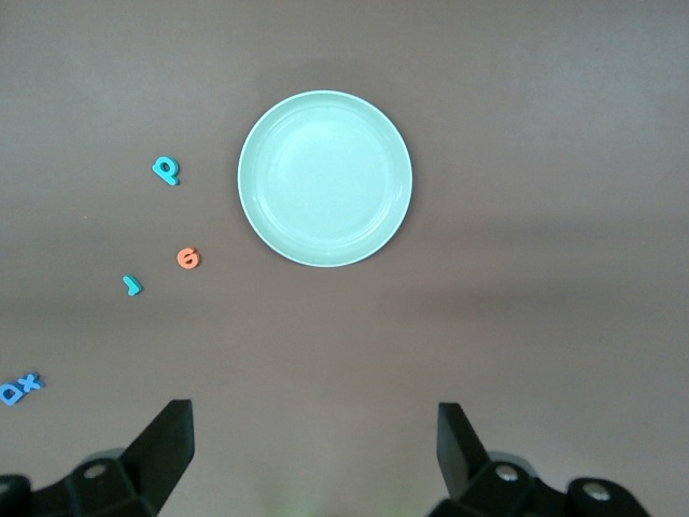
(1) How far ahead of your fingertips is the green plate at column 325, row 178, counting only the way the gripper faces? (in inches)
Solution: 13.6
(2) vertical distance from gripper axis to the green plate (tool frame)? (in inches) Positive means up.
Solution: +4.6
